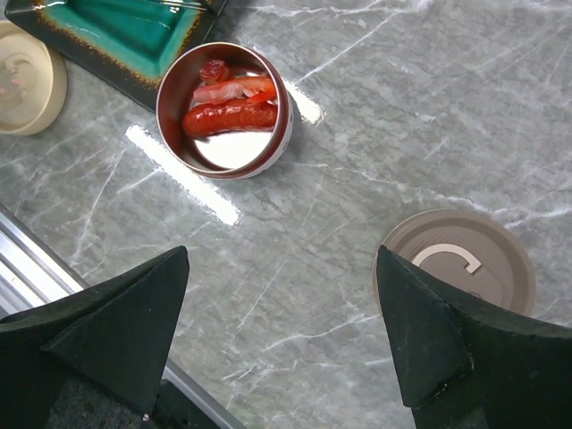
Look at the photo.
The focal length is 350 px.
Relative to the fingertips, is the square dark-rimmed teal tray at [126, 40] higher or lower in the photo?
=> Higher
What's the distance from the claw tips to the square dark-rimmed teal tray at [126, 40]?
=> About 321 mm
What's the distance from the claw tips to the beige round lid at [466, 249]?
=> About 177 mm
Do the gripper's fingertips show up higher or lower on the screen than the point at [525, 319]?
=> Higher
